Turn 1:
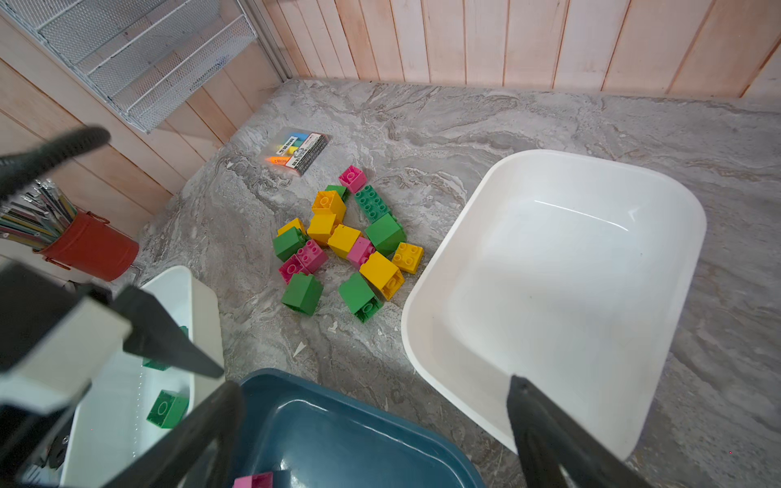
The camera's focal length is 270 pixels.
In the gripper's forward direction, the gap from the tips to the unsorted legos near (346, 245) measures 0.25 m.
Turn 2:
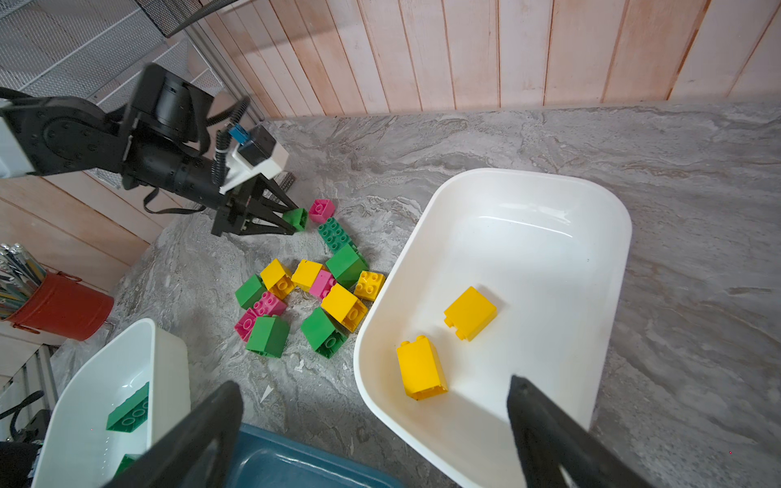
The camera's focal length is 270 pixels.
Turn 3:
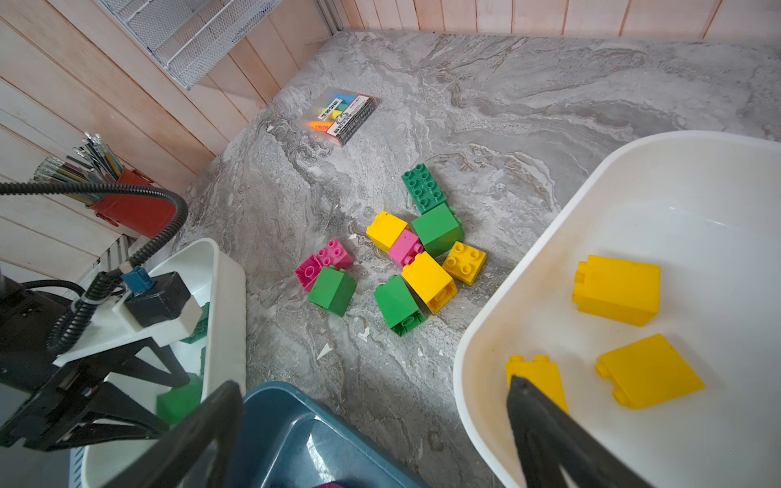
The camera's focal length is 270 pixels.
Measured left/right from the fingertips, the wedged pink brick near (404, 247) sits 0.04 m right.
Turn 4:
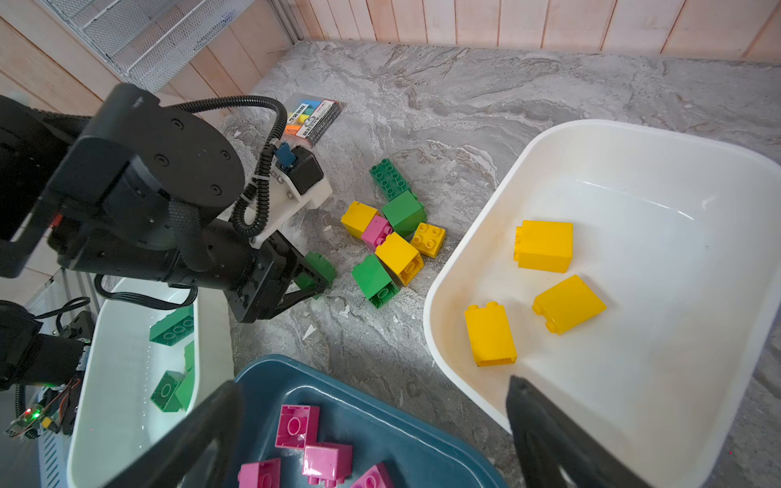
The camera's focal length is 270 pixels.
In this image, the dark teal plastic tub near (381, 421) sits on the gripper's right.
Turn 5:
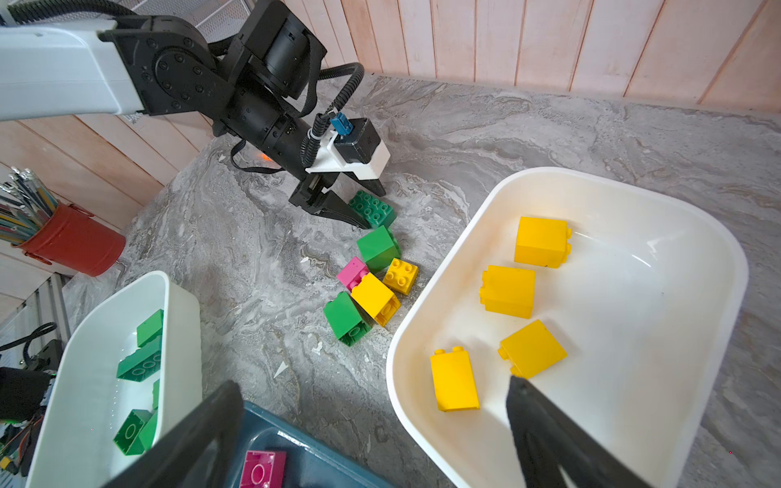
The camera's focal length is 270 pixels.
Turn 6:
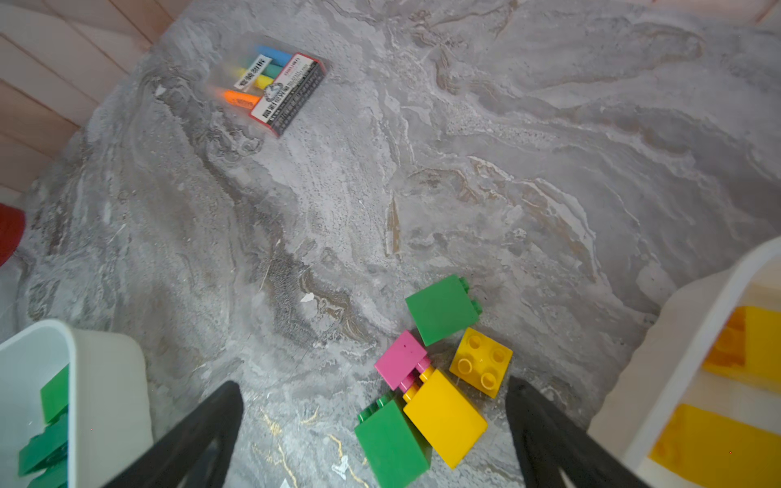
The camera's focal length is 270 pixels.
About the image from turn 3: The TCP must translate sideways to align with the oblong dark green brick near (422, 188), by 0.06 m right.
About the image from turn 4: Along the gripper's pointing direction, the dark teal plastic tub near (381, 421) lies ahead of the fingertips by 0.09 m.
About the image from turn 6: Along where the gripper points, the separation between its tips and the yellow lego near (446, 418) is 0.04 m.
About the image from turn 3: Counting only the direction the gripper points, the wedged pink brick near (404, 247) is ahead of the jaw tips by 0.18 m.
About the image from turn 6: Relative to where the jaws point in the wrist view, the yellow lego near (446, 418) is 0.07 m down.
